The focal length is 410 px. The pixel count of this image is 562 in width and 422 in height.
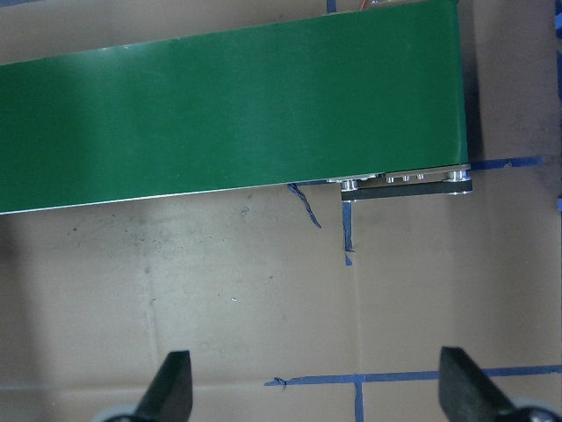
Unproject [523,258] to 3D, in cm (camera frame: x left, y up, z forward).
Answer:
(-26.9, -5.2, 45.5)

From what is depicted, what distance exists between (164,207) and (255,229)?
0.367 feet

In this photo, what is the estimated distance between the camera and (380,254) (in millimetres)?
468

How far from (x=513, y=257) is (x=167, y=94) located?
410 mm

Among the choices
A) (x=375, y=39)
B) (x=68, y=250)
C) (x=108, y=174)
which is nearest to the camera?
(x=375, y=39)

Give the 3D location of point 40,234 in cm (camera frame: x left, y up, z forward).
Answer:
(29.7, -2.9, 50.1)

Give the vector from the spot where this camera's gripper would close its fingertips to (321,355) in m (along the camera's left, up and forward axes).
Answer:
(-0.035, -0.115, 0.327)

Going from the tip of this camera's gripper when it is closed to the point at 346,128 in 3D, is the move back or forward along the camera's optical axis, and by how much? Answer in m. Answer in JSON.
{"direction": "forward", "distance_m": 0.228}

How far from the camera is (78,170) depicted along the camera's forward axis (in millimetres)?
415

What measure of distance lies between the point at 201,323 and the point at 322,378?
0.16 meters

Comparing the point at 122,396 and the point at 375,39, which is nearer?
the point at 375,39

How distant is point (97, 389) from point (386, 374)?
362 millimetres

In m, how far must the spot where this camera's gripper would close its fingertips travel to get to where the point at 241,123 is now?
0.28

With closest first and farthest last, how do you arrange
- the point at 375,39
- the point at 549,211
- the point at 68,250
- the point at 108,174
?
1. the point at 375,39
2. the point at 108,174
3. the point at 549,211
4. the point at 68,250

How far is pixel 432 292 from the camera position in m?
0.47

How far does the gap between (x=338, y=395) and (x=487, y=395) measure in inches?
16.37

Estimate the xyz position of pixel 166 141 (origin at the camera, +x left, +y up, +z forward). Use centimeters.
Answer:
(11.5, 6.9, 40.5)

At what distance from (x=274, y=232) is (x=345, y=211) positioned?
8.6 centimetres

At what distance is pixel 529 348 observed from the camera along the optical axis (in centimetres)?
46.5

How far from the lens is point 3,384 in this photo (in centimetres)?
52.8

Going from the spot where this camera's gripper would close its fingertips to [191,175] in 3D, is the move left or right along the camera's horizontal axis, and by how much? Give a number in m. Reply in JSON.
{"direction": "left", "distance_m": 0.102}

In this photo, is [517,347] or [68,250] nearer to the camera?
[517,347]

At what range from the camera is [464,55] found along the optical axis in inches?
17.22

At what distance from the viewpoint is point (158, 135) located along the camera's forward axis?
0.41 meters

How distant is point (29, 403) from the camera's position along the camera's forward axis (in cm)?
52.8

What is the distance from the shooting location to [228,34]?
39.0 cm

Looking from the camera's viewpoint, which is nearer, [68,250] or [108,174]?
[108,174]
